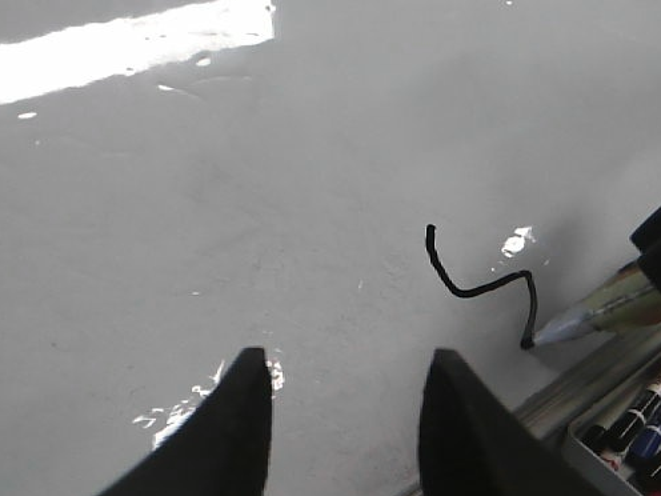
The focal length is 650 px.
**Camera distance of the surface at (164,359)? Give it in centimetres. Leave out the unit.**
25.5

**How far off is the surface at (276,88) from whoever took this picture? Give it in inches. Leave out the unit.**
11.9

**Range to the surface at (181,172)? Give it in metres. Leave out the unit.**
0.273

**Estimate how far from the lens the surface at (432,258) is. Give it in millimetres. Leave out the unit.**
320

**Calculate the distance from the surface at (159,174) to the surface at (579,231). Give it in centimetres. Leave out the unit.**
23.5

